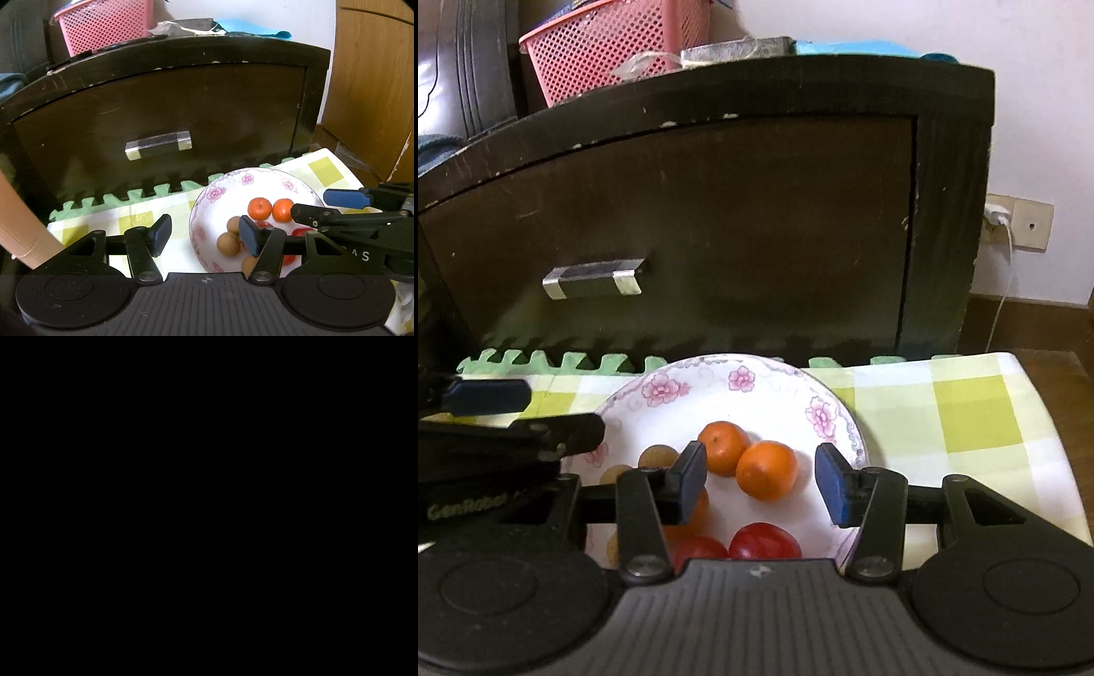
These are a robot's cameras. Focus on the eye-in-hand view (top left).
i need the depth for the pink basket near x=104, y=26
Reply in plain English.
The pink basket near x=104, y=26 lies at roughly 29 centimetres from the camera.
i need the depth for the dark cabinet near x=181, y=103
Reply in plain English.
The dark cabinet near x=181, y=103 lies at roughly 24 centimetres from the camera.
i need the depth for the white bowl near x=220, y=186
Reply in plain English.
The white bowl near x=220, y=186 lies at roughly 28 centimetres from the camera.
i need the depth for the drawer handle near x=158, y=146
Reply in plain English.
The drawer handle near x=158, y=146 lies at roughly 25 centimetres from the camera.
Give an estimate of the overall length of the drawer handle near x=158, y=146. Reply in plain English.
Lengthwise, the drawer handle near x=158, y=146 comes in at around 9 centimetres.
